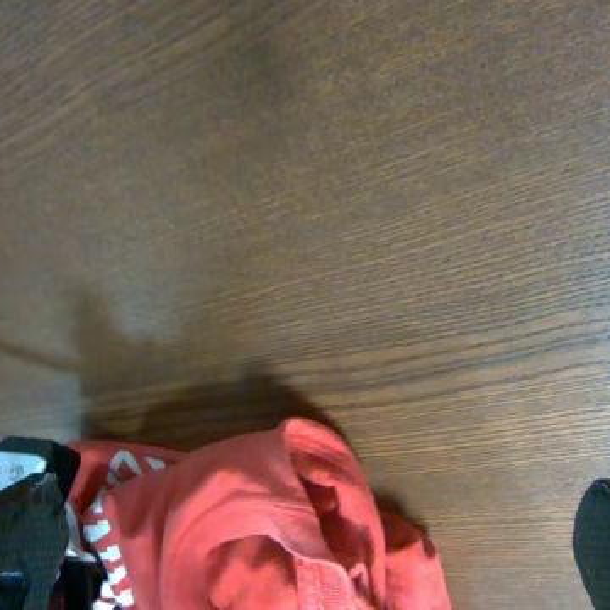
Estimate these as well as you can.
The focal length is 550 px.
<question>how far till the fingertips are even with the cloth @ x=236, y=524
In m, please. A rough figure will do. Answer in a sentence.</question>
<answer>In the gripper's forward direction, the gap from the tips to the cloth measures 0.10m.</answer>
<question>How far should the hand move laterally to line up with the cloth, in m? A rough figure will do. Answer in a sentence.</question>
<answer>The side-to-side move that centers the gripper on the cloth is 0.04m left.</answer>
